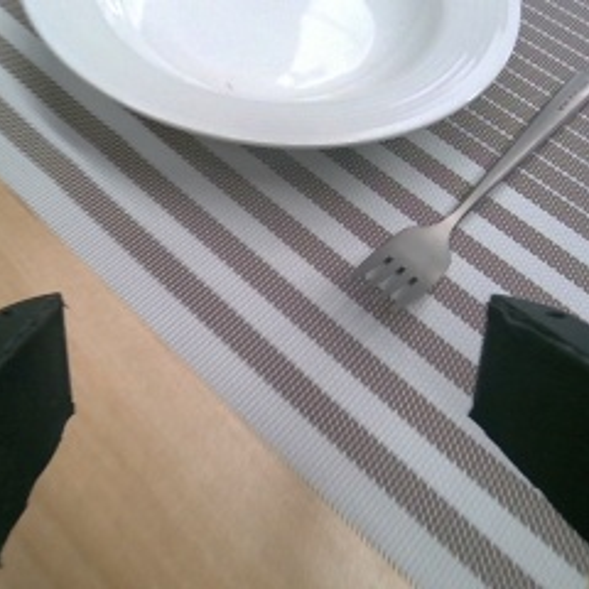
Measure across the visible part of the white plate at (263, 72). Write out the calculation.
Physical size: about 15.4 cm
Opposite edges: (79, 73), (496, 73)
Apparent size = 496 - 79 = 417 px
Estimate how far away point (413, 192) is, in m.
0.218
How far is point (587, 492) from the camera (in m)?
0.073
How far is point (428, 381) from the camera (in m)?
0.183
